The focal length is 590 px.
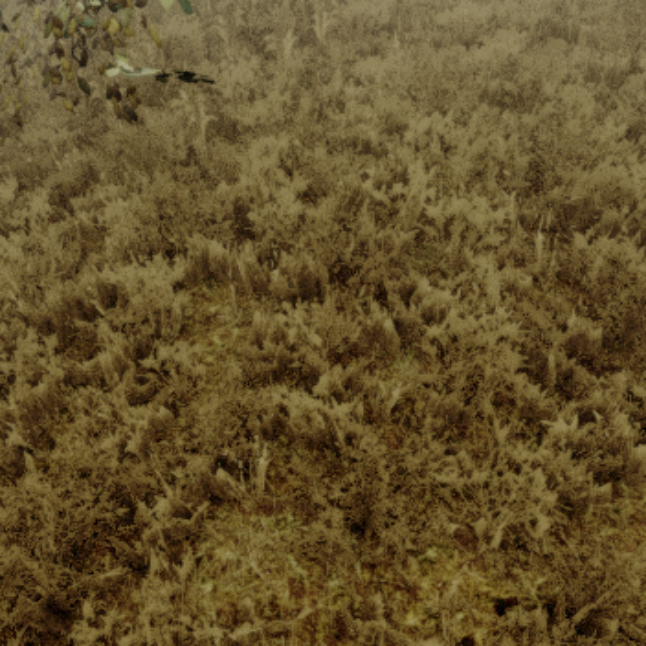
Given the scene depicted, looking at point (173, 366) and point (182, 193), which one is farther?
point (182, 193)

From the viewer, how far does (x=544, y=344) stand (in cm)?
394

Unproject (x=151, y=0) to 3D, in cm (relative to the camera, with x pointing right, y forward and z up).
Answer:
(-266, 843, 499)

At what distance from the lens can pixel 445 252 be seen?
4.36m

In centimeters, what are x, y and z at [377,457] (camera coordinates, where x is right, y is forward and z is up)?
(23, 296, -64)

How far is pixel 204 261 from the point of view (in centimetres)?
465

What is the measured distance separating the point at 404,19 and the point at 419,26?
565 millimetres

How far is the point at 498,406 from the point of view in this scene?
12.8 feet

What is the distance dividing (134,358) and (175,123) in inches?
108

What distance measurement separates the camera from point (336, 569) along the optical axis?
3101mm

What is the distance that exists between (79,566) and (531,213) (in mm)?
4038

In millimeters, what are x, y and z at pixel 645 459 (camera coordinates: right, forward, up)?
(1576, 3340, -670)

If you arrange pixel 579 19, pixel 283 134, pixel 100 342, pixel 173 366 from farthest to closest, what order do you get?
1. pixel 579 19
2. pixel 283 134
3. pixel 100 342
4. pixel 173 366

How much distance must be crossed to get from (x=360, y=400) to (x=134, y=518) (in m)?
1.47

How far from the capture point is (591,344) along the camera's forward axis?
409 cm

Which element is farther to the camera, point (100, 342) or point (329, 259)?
point (329, 259)

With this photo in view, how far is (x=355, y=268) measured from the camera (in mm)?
4341

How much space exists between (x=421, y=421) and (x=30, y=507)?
7.57 ft

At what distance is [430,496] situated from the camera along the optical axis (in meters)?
3.50

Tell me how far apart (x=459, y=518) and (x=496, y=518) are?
0.18m

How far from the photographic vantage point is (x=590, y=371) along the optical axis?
4091mm

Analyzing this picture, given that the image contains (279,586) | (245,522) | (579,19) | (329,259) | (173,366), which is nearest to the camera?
(279,586)
